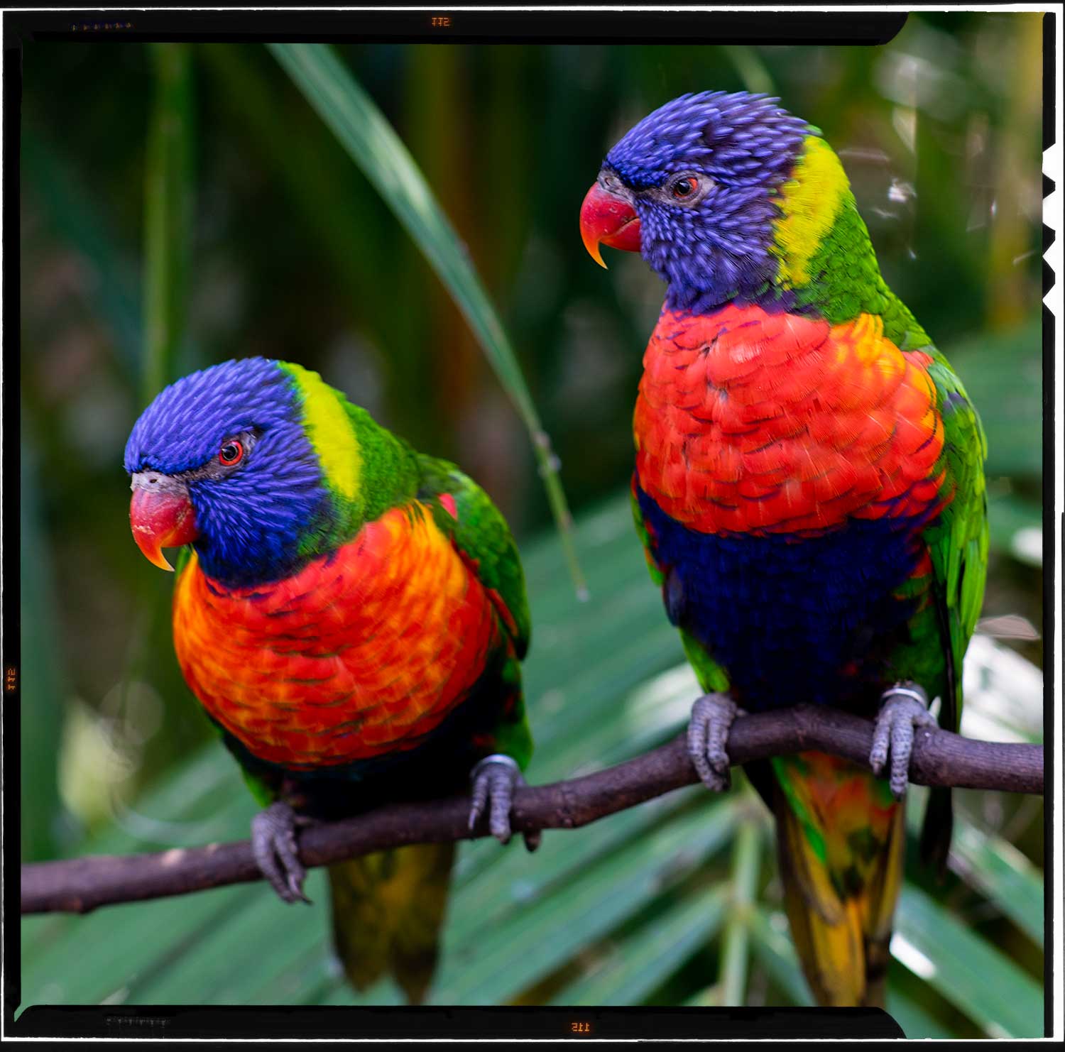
How much is the width of the rainbow lorikeet @ (798,494)?
1: 0.387 m 2: 0.088 m 3: 0.184 m
Answer:
2: 0.088 m
